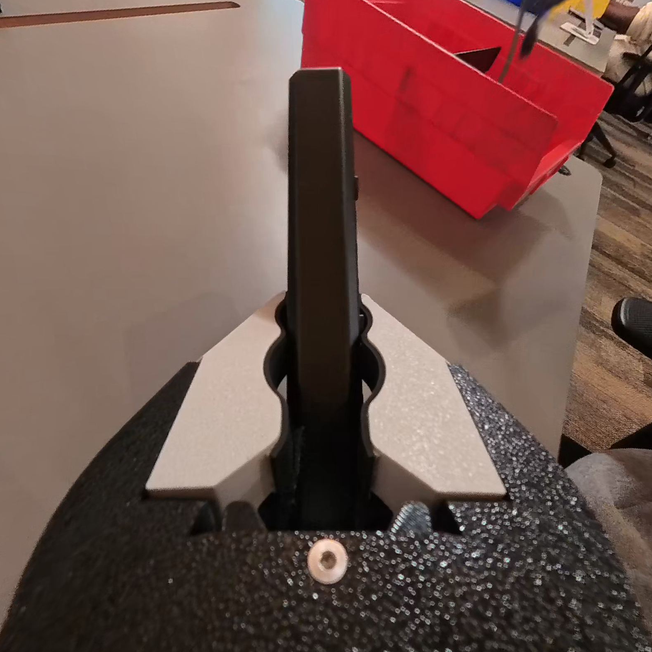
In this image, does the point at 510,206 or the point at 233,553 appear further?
the point at 510,206

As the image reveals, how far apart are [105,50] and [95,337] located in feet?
1.107

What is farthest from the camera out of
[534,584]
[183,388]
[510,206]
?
[510,206]

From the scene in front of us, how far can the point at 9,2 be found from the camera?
33.6 centimetres

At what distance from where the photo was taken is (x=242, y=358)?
96mm

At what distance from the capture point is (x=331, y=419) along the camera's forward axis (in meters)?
0.103

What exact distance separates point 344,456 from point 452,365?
0.042 meters

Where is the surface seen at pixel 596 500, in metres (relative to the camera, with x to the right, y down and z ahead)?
(0.241, 0.155, 0.298)

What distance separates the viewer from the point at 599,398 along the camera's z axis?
49.68 inches

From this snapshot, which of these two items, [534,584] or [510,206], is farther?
[510,206]

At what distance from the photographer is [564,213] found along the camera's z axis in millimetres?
404

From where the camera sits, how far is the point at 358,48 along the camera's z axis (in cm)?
32.1

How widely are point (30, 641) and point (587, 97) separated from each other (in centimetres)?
56.3

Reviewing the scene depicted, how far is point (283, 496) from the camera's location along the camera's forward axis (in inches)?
3.67

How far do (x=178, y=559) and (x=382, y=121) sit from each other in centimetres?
39.7

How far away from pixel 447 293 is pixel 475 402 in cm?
20.3

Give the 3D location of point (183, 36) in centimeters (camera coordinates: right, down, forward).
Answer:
(-16.9, -34.2, 39.6)

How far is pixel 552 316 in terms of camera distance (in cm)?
29.0

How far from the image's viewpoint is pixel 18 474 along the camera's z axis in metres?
0.137

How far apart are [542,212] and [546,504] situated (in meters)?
0.425

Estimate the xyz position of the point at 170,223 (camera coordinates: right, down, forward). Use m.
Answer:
(-0.109, -0.072, 0.233)

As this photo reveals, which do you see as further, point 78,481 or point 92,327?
point 92,327

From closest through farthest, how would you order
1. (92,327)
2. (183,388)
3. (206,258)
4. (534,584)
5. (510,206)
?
(534,584), (183,388), (92,327), (206,258), (510,206)
